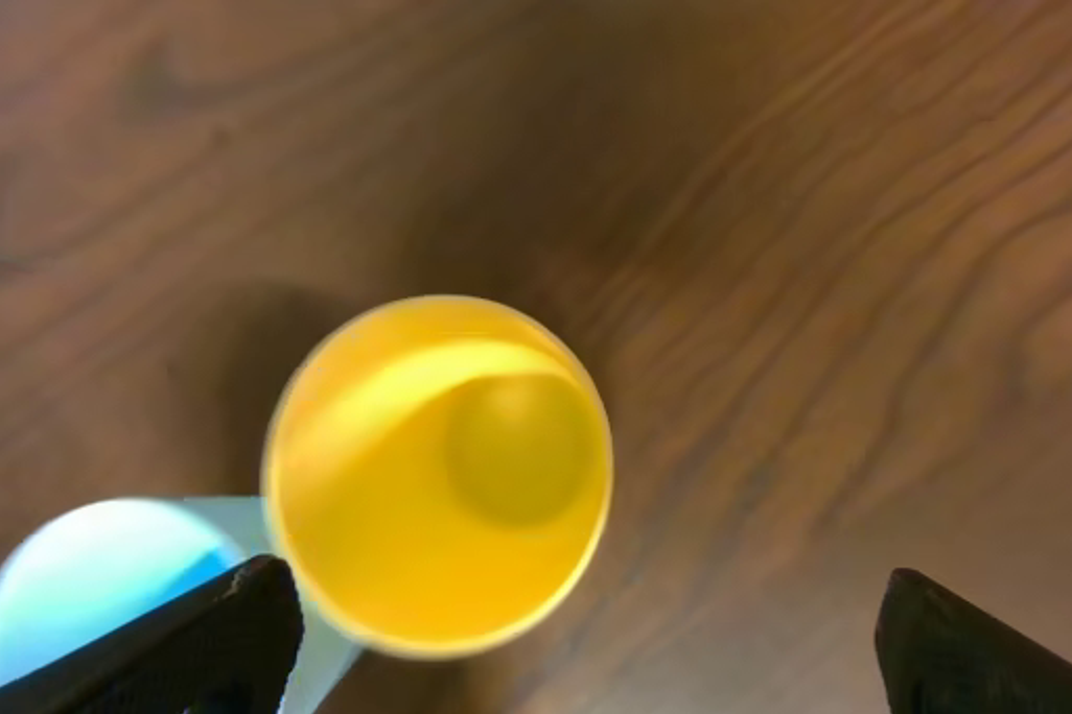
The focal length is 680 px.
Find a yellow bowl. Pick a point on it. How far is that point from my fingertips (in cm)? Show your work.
Where the fingertips would meet: pixel (577, 622), depth ≈ 9.5 cm
Yellow bowl: pixel (439, 449), depth ≈ 22.4 cm
Forward = object depth - fingertip depth = 22.4 - 9.5 = 12.9 cm
Right of the fingertips ≈ -4.6 cm
Down from the fingertips ≈ -1.0 cm
Distance = sqrt(forward^2 + right^2 + down^2) = sqrt(12.9^2 + (-4.6)^2 + (-1.0)^2) = 13.7 cm
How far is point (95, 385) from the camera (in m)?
0.251
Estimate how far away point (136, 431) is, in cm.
24.8
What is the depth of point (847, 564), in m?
0.211
